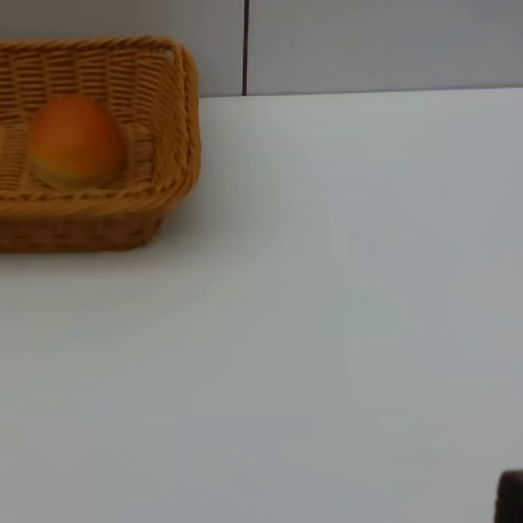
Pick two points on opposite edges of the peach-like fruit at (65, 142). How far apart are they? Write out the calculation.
Physical size ≈ 6.8 cm
Edges: (28, 142), (126, 142)
Size in pixels = 126 − 28 = 98 px
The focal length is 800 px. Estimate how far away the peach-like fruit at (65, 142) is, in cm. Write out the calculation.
Depth = focal length × physical size ÷ size in pixels = 800 × 6.8 ÷ 98 = 55.5 cm
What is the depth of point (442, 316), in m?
0.493
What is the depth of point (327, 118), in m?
0.648
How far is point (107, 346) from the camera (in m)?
0.485
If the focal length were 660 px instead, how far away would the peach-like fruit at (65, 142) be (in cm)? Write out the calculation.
Depth = focal length × physical size ÷ size in pixels = 660 × 6.8 ÷ 98 = 45.8 cm
